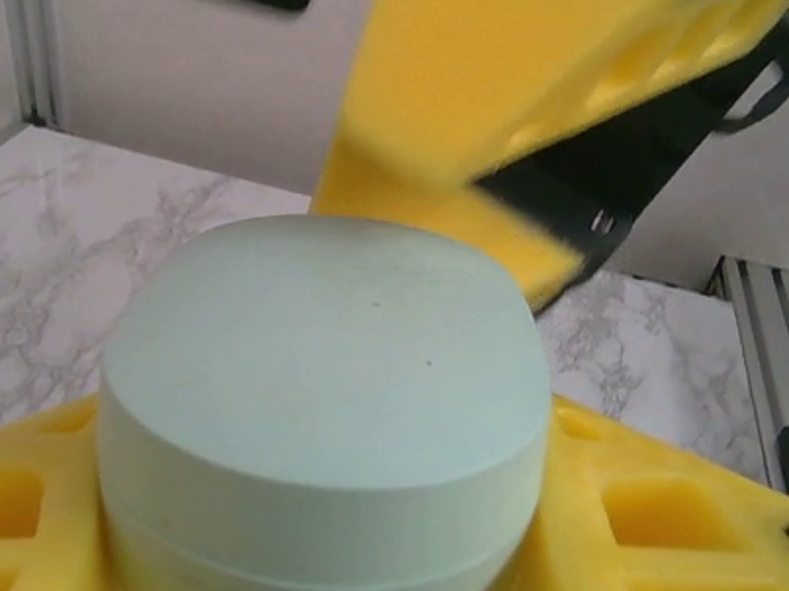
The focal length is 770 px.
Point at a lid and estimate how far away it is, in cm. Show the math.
Pixel: (325, 386)
Edges: (103, 389), (547, 411)
Apparent span = √((547 - 103)² + (411 - 389)²) = 445 px
True span ≈ 3.6 cm
Depth = focal length · true span / apparent span = 770 · 3.6 / 445 = 6.2 cm
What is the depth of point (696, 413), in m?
0.545
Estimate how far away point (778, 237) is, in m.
0.689
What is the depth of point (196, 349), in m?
0.062
